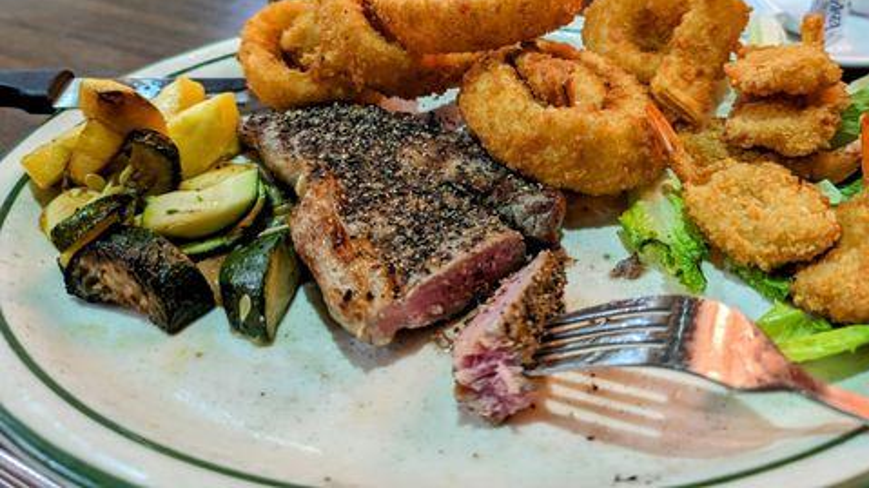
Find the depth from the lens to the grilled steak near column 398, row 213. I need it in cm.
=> 41.2 centimeters
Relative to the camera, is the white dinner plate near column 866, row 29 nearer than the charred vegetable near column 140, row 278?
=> no
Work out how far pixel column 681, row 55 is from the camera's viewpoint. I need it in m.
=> 0.485 meters
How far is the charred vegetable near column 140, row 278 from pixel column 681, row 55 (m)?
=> 0.234 meters
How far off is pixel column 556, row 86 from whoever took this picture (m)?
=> 0.463 meters
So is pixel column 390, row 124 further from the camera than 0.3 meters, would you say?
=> yes
